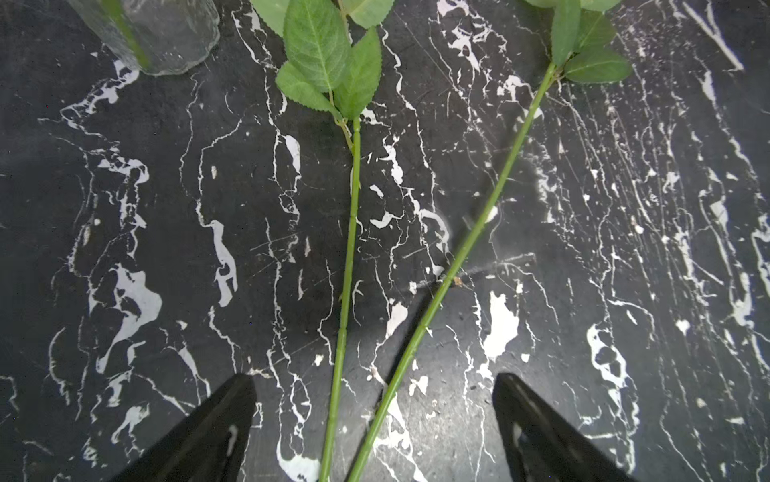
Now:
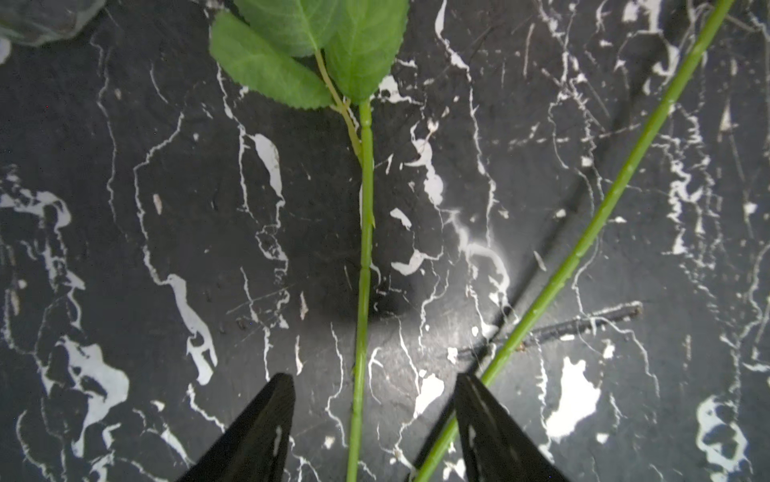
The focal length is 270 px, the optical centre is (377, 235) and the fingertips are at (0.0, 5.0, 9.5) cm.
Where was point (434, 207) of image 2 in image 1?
[397, 185]
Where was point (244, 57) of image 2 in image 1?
[294, 83]
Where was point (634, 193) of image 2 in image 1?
[518, 185]
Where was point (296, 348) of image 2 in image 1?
[299, 279]
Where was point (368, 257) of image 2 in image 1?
[355, 213]
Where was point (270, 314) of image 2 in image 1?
[283, 252]
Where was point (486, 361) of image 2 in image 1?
[437, 292]
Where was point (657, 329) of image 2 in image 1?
[548, 273]
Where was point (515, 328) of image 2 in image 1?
[453, 263]
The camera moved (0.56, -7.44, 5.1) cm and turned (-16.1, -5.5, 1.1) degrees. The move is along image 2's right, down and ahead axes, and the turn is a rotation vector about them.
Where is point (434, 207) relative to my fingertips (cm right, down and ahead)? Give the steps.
In image 1: (397, 185)
Lens distortion: small
Without the rotation = (397, 185) rotated by (16.1, 5.5, -1.1) degrees = (425, 98)
Shift in y = 98 - 207 = -109 px
Pixels from centre = 98 - 235 = -137 px
Depth = (focal length × move down - pixels from centre × move ahead) / shift = (270 × (-7.44) - (-137) × 5.1) / (-109) = (-2008.8 - (-698.7)) / (-109) = -1310.1 / (-109) = 12.0 cm
Right of the camera ≈ 2.6 cm
Down from the camera ≈ -1.1 cm
From the fingertips = (right, down, depth) - fingertips = (2.6, -1.1, 12.0) - (0.0, 5.0, 9.5) = (2.6, -6.1, 2.5) cm
Between the fingers? no
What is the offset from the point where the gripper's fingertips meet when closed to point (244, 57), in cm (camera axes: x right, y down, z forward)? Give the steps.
In image 1: (294, 83)
Lens distortion: small, but non-square pixels can throw off triangulation
Estimated depth ≈ 8.7 cm
Right of the camera ≈ -4.3 cm
Down from the camera ≈ -5.3 cm
From the fingertips = (right, down, depth) - fingertips = (-4.3, -5.3, 8.7) - (0.0, 5.0, 9.5) = (-4.3, -10.3, -0.8) cm
Between the fingers? no
